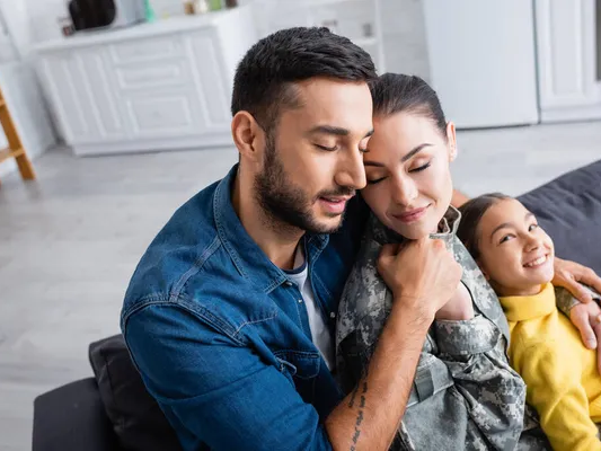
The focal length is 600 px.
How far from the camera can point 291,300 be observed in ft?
3.67

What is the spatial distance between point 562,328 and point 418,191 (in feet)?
1.41

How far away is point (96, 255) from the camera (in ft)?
10.5

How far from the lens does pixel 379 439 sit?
38.3 inches

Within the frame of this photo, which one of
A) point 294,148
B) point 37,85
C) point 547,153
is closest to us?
point 294,148

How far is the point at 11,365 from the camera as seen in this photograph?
2.50 metres

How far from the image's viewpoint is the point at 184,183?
3837 mm

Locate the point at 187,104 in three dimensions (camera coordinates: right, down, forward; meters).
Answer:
(-0.80, -0.86, 4.27)

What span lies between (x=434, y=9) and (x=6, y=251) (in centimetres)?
285

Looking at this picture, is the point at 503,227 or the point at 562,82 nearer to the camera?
the point at 503,227

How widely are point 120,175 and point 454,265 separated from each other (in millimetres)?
3549

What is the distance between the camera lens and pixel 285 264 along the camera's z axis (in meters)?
1.17

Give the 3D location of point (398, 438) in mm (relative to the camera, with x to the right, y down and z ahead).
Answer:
(177, 384, 1072)

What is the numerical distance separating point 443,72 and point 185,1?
6.39 feet

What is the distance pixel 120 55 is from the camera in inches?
167

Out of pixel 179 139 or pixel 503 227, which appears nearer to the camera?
pixel 503 227

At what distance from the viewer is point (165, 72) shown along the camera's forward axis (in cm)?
420

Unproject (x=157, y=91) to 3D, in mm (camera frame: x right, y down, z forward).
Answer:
(-1029, -961, 4309)

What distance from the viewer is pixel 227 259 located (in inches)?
41.1

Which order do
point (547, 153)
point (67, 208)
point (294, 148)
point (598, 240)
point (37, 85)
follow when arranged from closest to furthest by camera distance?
point (294, 148)
point (598, 240)
point (547, 153)
point (67, 208)
point (37, 85)

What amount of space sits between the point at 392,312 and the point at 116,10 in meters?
4.02

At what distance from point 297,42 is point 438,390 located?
653mm

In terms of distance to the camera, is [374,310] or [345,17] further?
[345,17]
